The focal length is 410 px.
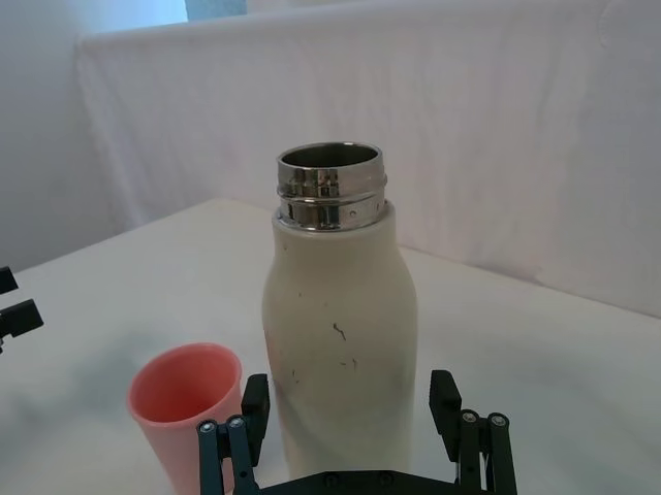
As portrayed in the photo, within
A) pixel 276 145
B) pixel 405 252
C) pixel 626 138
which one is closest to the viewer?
pixel 626 138

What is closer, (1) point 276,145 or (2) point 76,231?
(1) point 276,145

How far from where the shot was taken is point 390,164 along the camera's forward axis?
51.1 centimetres

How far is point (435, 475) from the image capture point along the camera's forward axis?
10.64 inches

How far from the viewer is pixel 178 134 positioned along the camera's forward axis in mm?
758

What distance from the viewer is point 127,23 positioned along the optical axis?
0.904 m

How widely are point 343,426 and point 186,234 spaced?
21.76 inches

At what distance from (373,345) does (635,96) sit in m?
0.339

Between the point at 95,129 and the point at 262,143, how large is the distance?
1.664ft

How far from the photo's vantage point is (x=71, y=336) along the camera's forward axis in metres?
0.430

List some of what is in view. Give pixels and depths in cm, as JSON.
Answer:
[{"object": "thermos", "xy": [341, 329], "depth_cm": 14.7}, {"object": "cup lid", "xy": [187, 396], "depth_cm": 28.1}]

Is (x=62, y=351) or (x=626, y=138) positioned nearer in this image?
(x=626, y=138)

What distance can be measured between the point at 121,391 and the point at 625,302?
493 millimetres

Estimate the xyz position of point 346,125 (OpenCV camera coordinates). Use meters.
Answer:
(0.016, -0.166, 0.524)

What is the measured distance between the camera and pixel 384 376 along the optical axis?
0.526ft

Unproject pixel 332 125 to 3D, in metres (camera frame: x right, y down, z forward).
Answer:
(-0.002, -0.171, 0.538)

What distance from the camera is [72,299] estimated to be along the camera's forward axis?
497 mm

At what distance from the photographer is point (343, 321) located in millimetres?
147
